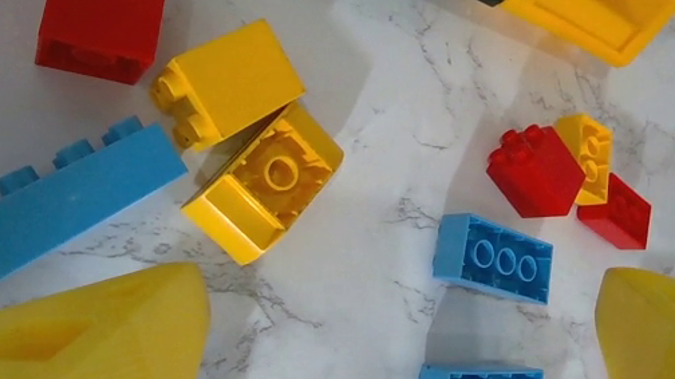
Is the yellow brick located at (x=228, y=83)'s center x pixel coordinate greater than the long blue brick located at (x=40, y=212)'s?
Yes
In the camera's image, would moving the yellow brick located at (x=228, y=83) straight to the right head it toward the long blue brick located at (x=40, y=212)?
No
